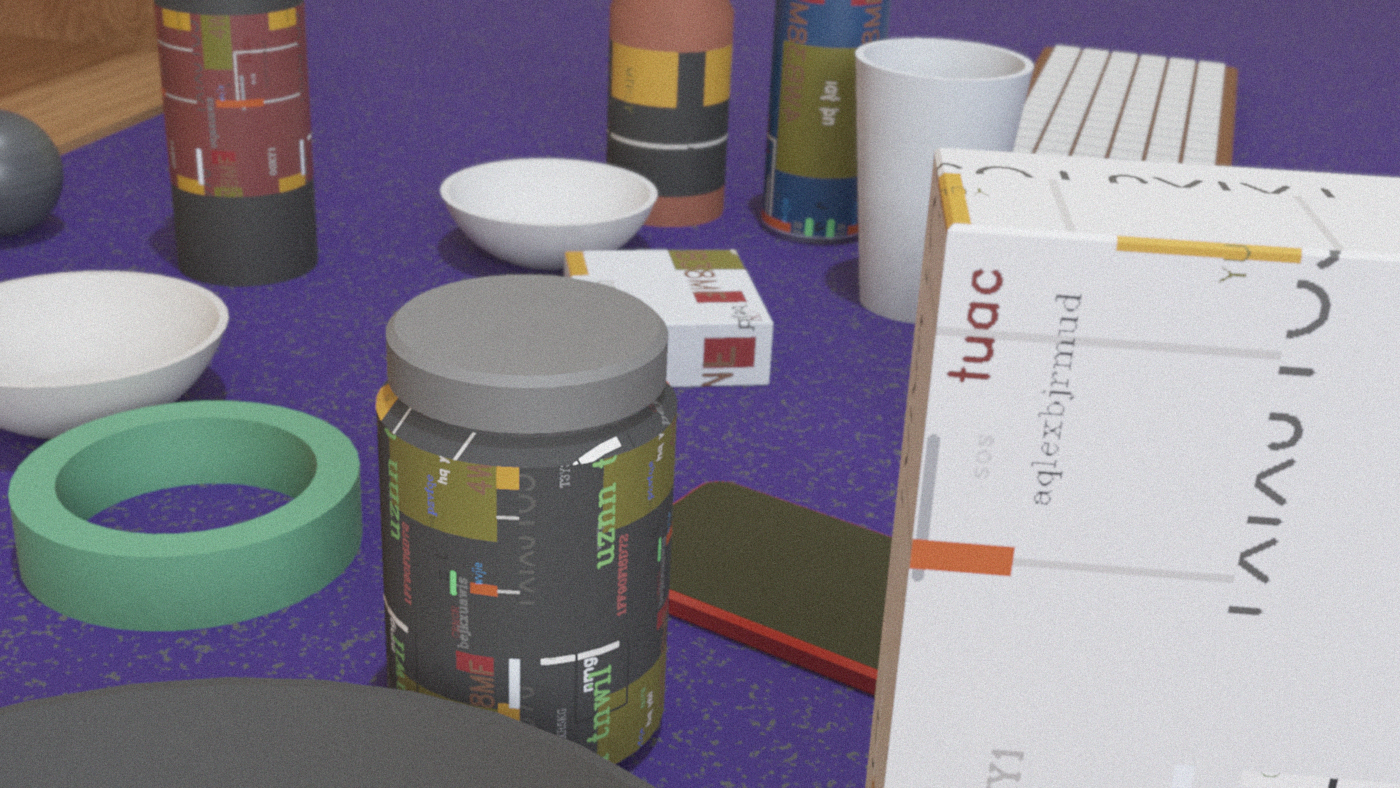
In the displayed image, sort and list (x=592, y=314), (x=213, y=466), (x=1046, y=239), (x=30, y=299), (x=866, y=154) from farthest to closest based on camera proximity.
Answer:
1. (x=866, y=154)
2. (x=30, y=299)
3. (x=213, y=466)
4. (x=592, y=314)
5. (x=1046, y=239)

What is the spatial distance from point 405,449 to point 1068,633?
6.72 inches

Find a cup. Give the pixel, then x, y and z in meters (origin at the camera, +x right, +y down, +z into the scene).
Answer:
(909, 143), at (0.084, -0.100, 0.660)

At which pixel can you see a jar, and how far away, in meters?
[530,504], 0.366 meters

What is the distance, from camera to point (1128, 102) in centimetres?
99.1

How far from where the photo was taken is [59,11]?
105.1 centimetres

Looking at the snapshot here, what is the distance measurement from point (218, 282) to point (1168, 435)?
536 millimetres

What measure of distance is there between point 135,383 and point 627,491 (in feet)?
0.78

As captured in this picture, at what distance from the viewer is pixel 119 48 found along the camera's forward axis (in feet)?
3.43

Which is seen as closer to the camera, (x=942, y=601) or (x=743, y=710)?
(x=942, y=601)

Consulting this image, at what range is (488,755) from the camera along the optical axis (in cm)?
35.5

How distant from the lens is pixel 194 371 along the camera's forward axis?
56.3 cm

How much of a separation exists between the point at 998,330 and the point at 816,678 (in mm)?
235

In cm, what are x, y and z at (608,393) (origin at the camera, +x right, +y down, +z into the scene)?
(-2.0, 0.0, 36.5)

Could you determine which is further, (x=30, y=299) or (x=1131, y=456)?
(x=30, y=299)

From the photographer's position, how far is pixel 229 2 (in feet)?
2.13

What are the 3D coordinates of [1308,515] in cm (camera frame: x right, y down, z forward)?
(9.1, 1.8, 24.6)

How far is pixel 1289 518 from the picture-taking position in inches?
9.68

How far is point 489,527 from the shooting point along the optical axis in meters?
0.37
